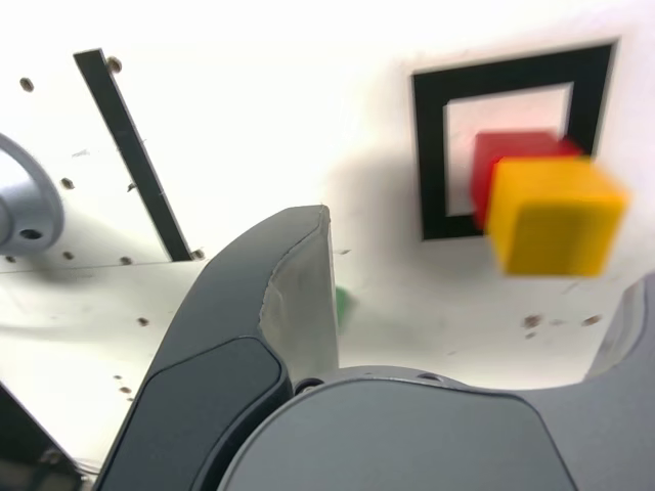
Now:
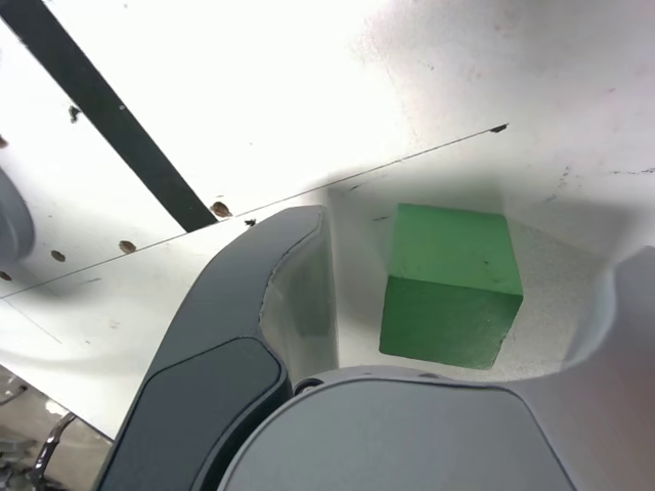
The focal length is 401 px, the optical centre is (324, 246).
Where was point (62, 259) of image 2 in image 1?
[70, 258]
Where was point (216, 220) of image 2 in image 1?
[194, 259]
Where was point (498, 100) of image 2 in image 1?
[347, 241]
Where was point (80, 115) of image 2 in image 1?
[134, 188]
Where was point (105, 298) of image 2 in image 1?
[91, 289]
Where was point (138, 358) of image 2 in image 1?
[93, 336]
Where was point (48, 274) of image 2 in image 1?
[54, 265]
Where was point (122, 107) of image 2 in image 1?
[162, 193]
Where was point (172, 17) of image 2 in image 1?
[208, 167]
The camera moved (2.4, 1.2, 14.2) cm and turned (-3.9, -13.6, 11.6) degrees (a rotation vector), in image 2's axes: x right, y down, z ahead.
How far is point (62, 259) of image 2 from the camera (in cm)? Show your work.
In image 1: (70, 258)
Lens distortion: small
Without the rotation = (70, 258) rotated by (3.9, 13.6, -11.6) degrees = (192, 267)
Disparity in x = 192 − 62 = 130 px
Pixels from centre = 192 − 324 = -132 px
Depth = (focal length × move right − pixels from centre × move ahead) ÷ disparity = (401 × 2.4 − (-132) × 14.2) ÷ 130 = (962.4 − (-1874.4)) ÷ 130 = 2836.8 ÷ 130 = 21.8 cm
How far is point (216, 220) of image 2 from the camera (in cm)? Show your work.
In image 1: (194, 259)
Lens distortion: small
Without the rotation = (194, 259) rotated by (3.9, 13.6, -11.6) degrees = (295, 247)
Disparity in x = 295 − 216 = 79 px
Pixels from centre = 295 − 324 = -29 px
Depth = (focal length × move right − pixels from centre × move ahead) ÷ disparity = (401 × 2.4 − (-29) × 14.2) ÷ 79 = (962.4 − (-411.8)) ÷ 79 = 1374.2 ÷ 79 = 17.4 cm
